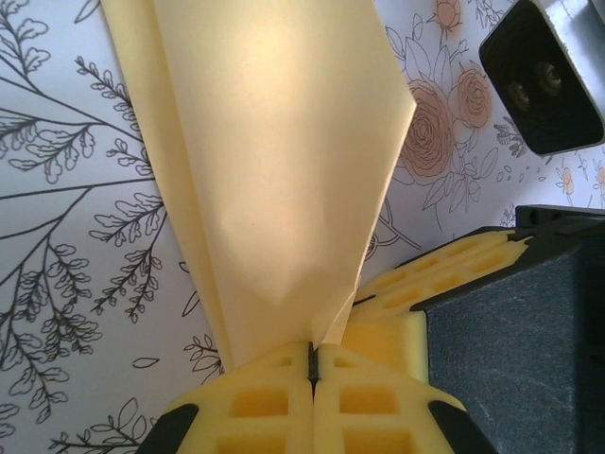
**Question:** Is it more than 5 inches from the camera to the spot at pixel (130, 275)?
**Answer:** No.

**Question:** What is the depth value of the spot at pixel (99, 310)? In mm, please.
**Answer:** 81 millimeters.

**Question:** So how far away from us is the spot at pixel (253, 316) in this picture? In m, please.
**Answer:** 0.099 meters.

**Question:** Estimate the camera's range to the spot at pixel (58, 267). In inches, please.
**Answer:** 3.0 inches.

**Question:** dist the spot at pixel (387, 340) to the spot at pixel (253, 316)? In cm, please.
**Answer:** 3.5 centimeters.

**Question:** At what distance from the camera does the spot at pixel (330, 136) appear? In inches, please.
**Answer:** 4.5 inches.

